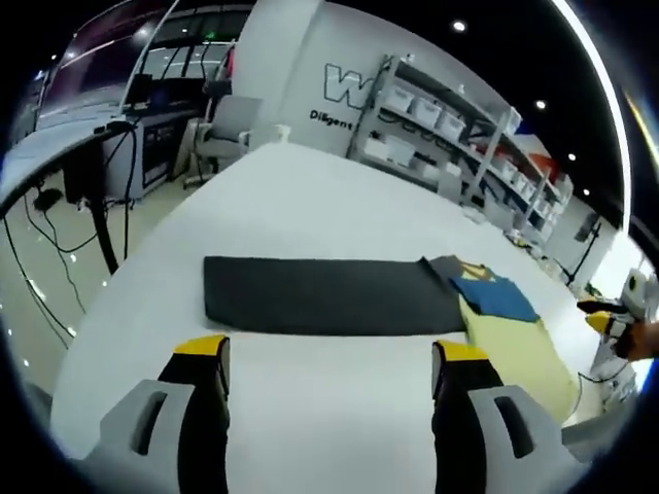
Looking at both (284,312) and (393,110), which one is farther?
(393,110)

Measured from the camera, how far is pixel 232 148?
5.489 feet

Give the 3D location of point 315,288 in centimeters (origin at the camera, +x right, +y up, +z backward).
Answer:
(-1.9, -4.4, -22.8)

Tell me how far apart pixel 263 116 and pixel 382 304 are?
7.885ft

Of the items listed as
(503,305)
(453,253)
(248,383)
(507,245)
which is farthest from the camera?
(507,245)

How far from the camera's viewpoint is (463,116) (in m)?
2.273

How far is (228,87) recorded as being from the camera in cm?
163.1

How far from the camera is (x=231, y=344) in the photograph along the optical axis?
5.66 inches

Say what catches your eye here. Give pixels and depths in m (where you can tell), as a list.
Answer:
- white counter [308, 186]: 0.485 m
- yellow template [520, 350]

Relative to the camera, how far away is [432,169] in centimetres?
220.1

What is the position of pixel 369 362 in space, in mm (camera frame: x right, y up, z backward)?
(31, -102, -171)

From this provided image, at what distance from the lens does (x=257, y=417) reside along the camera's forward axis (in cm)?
10.5

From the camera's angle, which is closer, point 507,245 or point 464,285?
point 464,285

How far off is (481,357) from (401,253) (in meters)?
0.290

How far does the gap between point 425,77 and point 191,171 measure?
2732mm

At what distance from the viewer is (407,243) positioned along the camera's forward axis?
406 mm

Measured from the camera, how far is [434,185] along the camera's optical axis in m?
2.204

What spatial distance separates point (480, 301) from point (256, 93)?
8.259 feet
